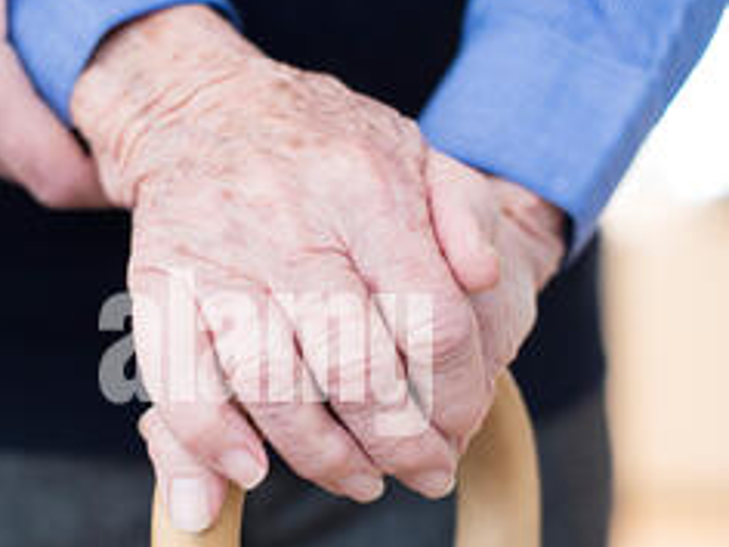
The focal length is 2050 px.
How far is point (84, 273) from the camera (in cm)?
96.7
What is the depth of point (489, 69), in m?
0.827
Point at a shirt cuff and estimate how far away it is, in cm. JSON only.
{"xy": [542, 115], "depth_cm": 81.7}
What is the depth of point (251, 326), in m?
0.673
